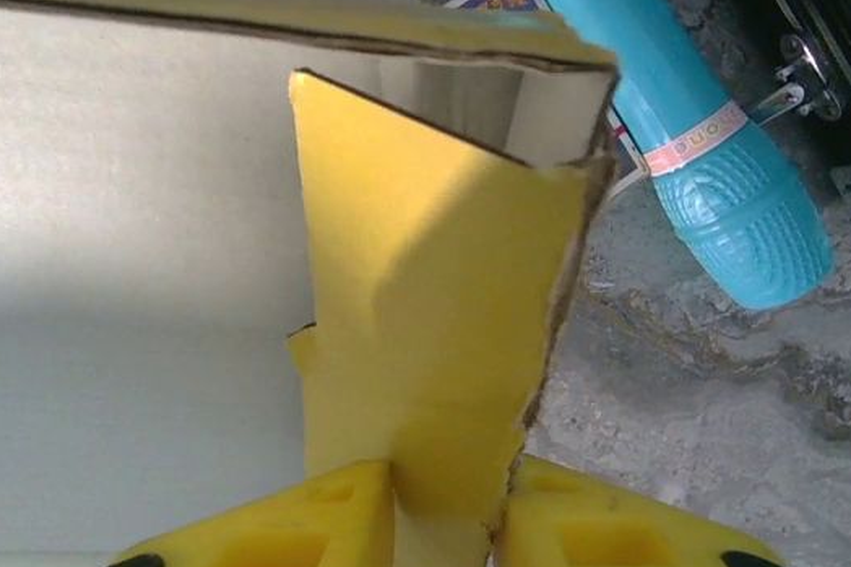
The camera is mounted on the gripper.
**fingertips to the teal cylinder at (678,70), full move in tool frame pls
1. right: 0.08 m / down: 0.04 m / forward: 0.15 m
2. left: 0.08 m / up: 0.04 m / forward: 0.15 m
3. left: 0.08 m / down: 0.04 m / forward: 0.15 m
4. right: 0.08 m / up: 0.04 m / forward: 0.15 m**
4

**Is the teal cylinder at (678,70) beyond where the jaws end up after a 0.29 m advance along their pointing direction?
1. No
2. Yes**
1

